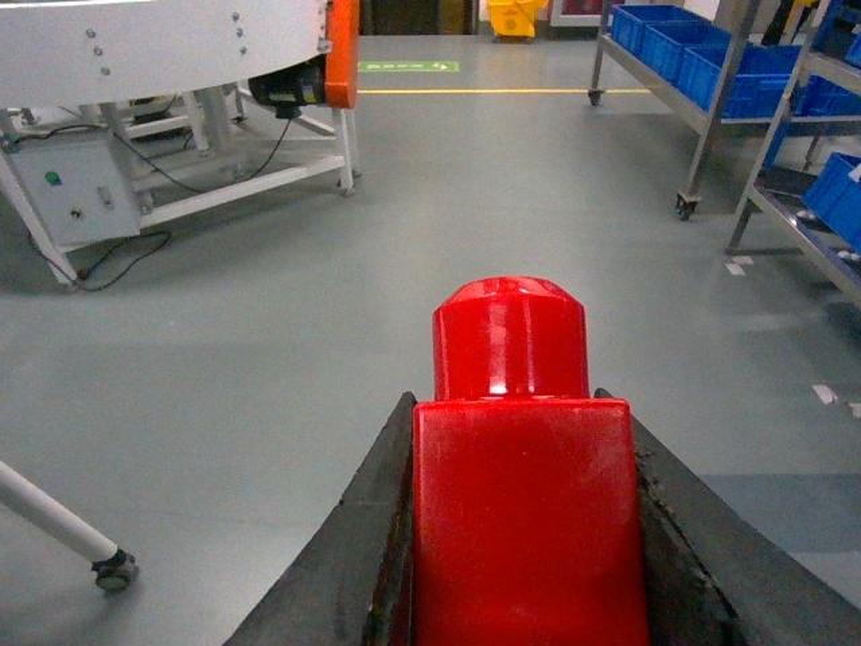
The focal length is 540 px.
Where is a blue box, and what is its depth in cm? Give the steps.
Location: (832, 198)
Opposite edges: (831, 154), (831, 229)
Apparent span = 229 - 154 = 75 px
Physical span: about 23.8 cm
Depth = focal length * physical span / apparent span = 540 * 23.8 / 75 = 171.4 cm
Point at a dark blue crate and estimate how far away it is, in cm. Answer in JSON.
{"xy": [665, 39], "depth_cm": 236.6}
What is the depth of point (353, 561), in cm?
6.4
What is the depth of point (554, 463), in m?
0.07
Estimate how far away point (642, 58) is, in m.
2.62
